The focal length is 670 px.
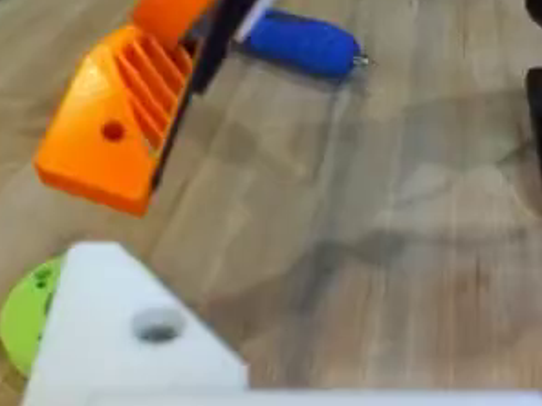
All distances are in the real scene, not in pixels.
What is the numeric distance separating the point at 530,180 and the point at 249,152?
202mm

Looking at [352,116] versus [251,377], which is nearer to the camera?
[251,377]

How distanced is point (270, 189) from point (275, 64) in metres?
0.190

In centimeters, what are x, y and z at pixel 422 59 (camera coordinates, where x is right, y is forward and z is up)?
(14.0, 61.7, 13.4)

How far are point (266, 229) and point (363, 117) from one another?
155 millimetres

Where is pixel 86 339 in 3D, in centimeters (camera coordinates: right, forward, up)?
(-2.9, 10.5, -2.1)

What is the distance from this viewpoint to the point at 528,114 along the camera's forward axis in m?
0.539

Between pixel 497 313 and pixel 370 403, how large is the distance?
1.043 ft

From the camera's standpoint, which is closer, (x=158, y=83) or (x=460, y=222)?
(x=158, y=83)

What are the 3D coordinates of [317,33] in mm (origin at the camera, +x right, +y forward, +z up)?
(41, 577, 148)

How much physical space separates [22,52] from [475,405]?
673 mm

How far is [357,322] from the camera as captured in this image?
1.246 ft

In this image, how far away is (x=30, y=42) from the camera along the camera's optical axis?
68.5 centimetres

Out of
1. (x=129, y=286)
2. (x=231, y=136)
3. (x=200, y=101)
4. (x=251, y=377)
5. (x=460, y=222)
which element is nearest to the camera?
(x=129, y=286)

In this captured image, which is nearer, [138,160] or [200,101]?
[138,160]

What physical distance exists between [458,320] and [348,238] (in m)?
0.088

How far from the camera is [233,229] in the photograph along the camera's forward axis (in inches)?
17.53

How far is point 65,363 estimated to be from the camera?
0.330ft

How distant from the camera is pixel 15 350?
35.2 cm

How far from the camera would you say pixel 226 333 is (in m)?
0.377

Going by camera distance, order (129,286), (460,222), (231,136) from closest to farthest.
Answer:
(129,286)
(460,222)
(231,136)

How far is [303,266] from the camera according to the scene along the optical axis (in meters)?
0.415

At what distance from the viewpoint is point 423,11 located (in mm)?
701
